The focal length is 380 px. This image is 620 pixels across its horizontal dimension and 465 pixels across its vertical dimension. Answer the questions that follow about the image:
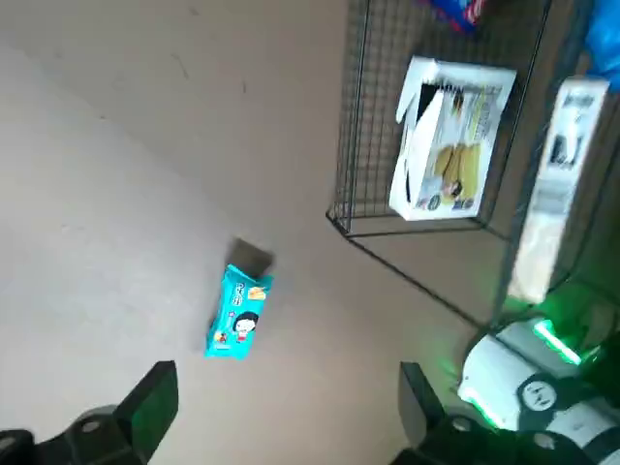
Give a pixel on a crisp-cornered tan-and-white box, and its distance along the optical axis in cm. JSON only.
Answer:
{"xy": [456, 146], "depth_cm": 37.4}

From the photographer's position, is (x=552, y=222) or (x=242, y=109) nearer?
(x=552, y=222)

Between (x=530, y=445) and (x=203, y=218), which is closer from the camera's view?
(x=530, y=445)

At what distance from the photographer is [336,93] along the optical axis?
38.2cm

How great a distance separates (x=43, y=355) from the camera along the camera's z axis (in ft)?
1.369

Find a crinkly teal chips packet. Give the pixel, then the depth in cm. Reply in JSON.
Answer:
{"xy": [238, 312], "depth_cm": 41.7}

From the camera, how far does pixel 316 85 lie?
374mm

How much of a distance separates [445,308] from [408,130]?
0.282m

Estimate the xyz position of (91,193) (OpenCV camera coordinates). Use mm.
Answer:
(-214, -40, 363)

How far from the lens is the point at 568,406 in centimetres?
47.0

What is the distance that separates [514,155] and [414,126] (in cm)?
17.5

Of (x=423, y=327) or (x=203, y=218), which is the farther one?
(x=423, y=327)

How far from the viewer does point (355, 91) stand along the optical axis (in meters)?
0.386

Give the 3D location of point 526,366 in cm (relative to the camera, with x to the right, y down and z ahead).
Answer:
(30.7, 18.9, 53.1)

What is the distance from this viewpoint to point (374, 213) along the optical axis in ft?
1.467

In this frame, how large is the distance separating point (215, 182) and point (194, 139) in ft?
0.155

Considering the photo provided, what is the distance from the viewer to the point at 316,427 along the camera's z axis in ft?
1.889

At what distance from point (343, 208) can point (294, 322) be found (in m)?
0.162

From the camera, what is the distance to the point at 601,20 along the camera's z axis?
0.756 feet
